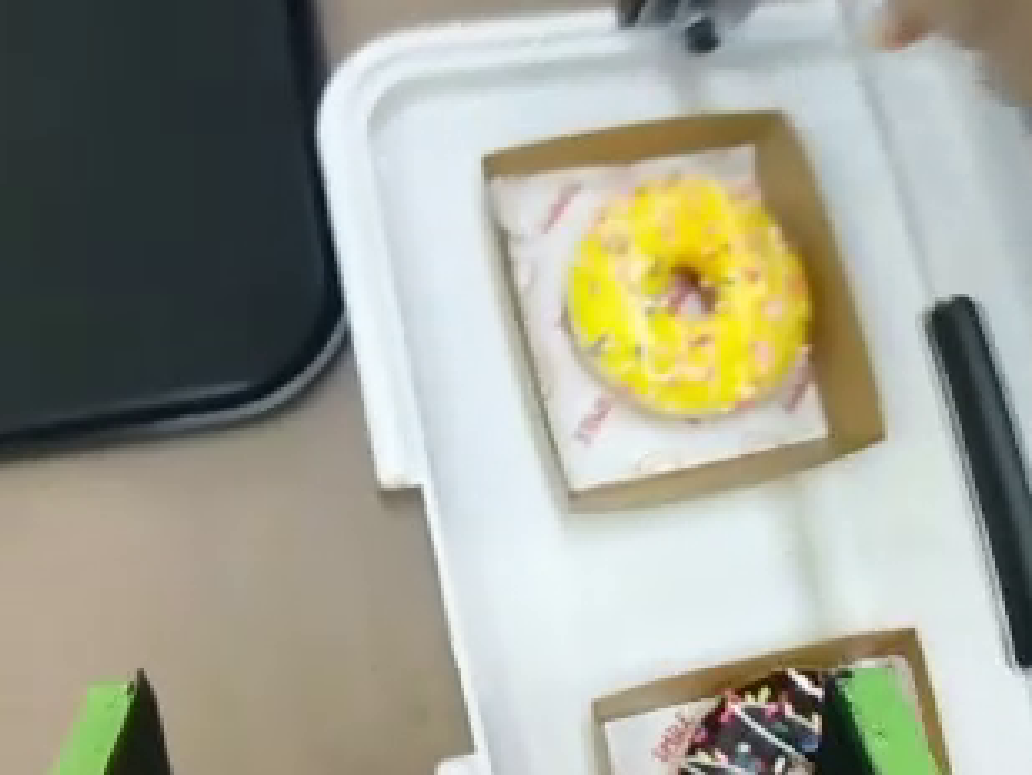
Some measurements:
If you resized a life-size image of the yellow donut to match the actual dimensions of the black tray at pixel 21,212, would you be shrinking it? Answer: no
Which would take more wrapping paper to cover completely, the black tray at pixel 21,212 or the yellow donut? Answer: the black tray
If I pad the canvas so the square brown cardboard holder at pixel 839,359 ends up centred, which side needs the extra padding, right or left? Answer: right
